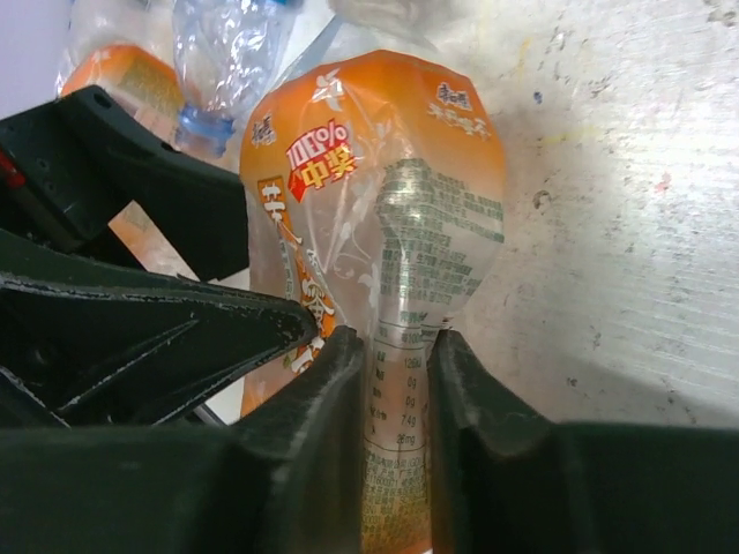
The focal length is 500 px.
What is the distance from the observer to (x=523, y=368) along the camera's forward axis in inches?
6.22

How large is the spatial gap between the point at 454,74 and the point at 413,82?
0.046 feet

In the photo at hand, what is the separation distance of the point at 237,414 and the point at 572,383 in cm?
26.0

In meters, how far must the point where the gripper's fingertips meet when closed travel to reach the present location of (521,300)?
0.042

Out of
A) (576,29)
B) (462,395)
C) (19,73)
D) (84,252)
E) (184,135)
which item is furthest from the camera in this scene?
(19,73)

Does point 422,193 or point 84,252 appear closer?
point 422,193

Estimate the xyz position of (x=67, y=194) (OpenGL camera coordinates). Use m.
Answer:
(-0.118, 0.032, -0.205)

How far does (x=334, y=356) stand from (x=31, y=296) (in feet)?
0.319

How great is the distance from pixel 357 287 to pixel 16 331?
0.338 feet

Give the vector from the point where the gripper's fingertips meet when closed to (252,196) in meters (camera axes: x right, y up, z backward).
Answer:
(-0.048, 0.045, -0.021)

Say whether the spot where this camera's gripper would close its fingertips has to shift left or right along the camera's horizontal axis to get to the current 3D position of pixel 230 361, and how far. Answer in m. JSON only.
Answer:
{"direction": "left", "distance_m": 0.054}

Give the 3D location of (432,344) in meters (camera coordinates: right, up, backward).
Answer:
(0.016, -0.017, -0.123)

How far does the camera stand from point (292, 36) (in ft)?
0.872

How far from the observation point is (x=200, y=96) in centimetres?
29.4

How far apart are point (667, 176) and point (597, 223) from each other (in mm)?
22

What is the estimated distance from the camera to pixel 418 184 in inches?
4.63

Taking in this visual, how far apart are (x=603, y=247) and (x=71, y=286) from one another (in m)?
0.149

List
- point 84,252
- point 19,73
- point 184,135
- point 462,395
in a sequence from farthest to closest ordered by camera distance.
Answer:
point 19,73
point 184,135
point 84,252
point 462,395

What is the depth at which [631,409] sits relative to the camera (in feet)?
0.427

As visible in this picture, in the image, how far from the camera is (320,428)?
0.075m

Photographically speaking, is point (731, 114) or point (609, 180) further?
point (609, 180)

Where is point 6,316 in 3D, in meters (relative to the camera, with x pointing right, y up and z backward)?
(-0.105, -0.012, -0.153)

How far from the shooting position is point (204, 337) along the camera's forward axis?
0.534 feet

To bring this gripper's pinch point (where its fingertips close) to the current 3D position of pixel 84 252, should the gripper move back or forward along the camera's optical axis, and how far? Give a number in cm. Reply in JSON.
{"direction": "forward", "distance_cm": 6.7}

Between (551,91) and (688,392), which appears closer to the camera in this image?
(688,392)

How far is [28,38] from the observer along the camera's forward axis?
664 mm

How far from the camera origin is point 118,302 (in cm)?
15.5
